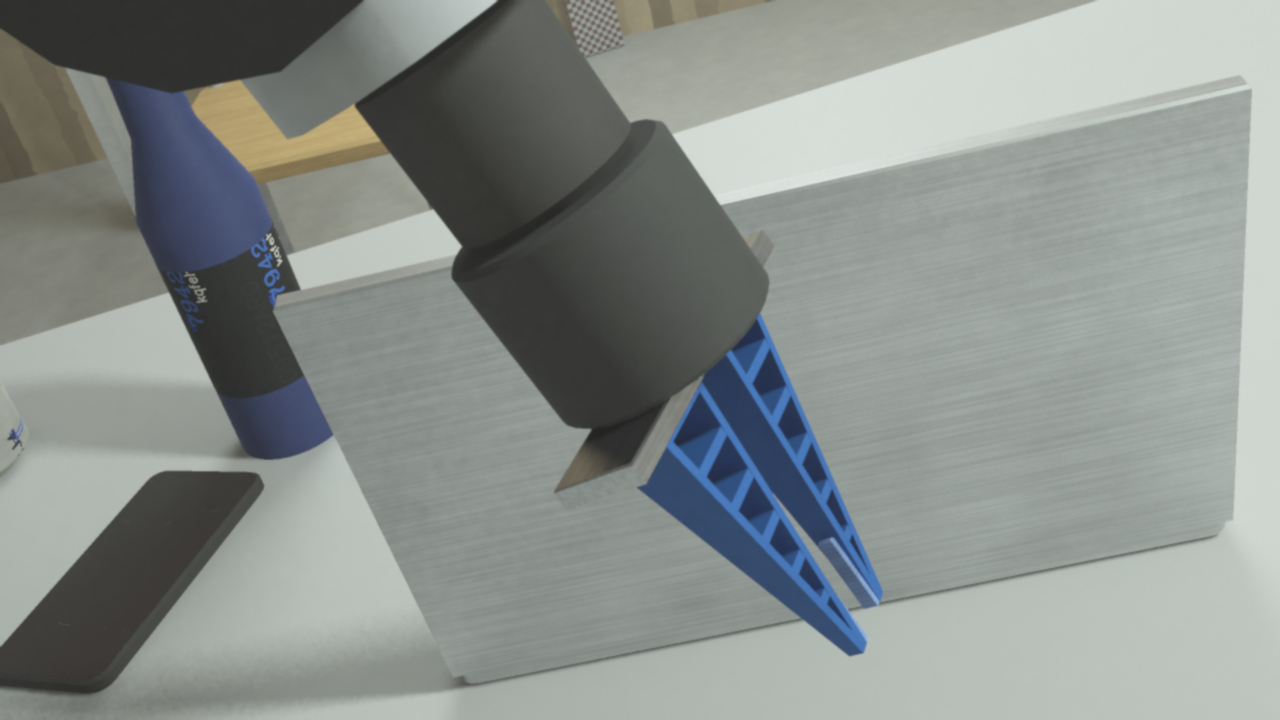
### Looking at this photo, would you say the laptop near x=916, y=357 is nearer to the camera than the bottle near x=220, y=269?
yes

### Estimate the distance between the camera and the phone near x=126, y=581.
68.3cm

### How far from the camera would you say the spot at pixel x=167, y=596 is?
66.7cm

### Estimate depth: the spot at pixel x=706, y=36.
337.2cm

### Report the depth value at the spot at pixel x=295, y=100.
29.6cm

